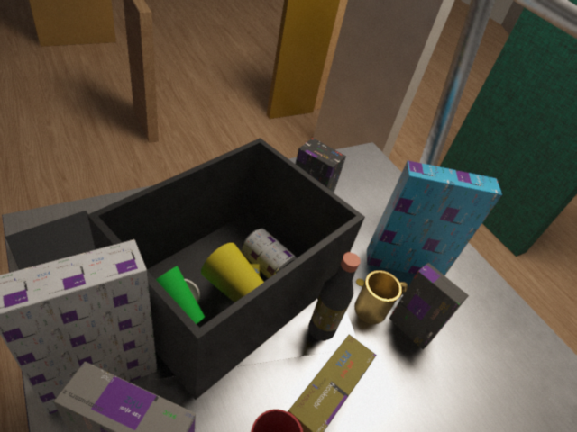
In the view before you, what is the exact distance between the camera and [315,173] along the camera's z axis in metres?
1.06

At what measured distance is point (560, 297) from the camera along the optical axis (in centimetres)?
220.9

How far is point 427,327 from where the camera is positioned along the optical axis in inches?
34.59

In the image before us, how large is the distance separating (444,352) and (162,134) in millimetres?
2122

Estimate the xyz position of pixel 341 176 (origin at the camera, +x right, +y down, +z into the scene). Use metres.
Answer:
(0.154, -0.114, 1.275)

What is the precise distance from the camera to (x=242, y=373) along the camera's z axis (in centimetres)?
81.7

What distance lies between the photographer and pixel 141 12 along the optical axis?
78.36 inches

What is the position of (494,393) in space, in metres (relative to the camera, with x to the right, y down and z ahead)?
(0.412, 0.356, 0.875)

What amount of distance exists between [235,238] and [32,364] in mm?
516

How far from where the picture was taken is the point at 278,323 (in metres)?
0.85

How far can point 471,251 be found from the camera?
1149mm

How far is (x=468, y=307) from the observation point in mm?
1017

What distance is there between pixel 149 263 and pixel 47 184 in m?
1.54

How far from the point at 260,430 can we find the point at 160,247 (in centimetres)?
41.6

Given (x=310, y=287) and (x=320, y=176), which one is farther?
(x=320, y=176)

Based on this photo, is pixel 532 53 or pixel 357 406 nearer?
pixel 357 406

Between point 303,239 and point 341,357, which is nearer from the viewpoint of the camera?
point 341,357
